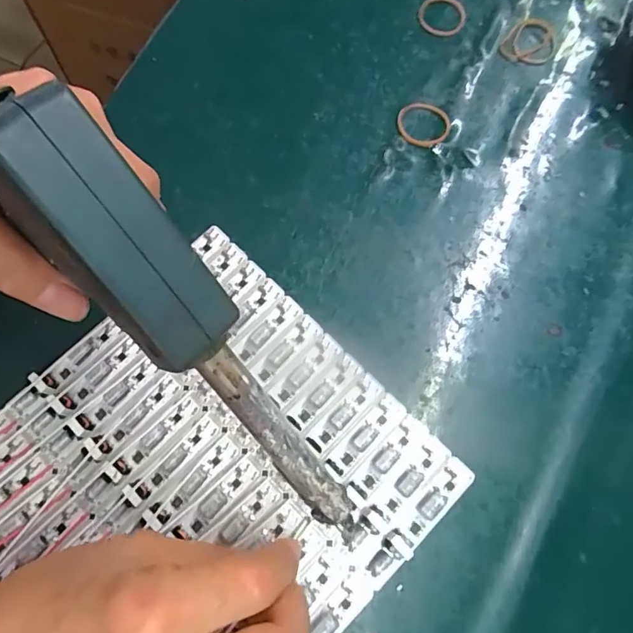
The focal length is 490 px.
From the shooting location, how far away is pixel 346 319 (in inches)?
10.77

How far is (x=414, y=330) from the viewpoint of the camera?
276mm

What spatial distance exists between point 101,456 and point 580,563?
0.23 meters

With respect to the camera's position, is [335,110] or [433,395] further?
[335,110]

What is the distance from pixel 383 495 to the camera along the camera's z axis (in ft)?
0.82

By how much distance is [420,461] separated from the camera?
10.07 inches

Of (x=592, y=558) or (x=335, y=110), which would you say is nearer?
(x=592, y=558)

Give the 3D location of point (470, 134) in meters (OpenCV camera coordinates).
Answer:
(0.094, -0.113, 0.316)

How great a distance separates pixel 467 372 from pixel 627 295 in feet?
0.33

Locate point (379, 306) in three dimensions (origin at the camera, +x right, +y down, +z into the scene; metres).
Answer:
(0.034, -0.006, 0.277)

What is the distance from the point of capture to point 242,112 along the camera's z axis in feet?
1.01

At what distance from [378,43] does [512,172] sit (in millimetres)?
123

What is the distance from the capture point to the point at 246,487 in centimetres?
24.6

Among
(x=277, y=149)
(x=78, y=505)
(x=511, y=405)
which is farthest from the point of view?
(x=277, y=149)

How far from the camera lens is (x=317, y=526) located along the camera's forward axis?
0.24m

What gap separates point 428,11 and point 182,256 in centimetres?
30.0

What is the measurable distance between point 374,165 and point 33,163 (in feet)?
0.74

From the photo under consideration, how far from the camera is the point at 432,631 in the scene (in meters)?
0.24

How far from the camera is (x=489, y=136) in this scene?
314 millimetres

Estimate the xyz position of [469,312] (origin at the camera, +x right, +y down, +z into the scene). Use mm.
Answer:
(83, -2, 282)

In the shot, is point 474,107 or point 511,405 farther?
point 474,107

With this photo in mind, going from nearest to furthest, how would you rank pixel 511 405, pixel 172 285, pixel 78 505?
pixel 172 285 < pixel 78 505 < pixel 511 405

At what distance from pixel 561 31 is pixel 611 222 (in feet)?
0.45
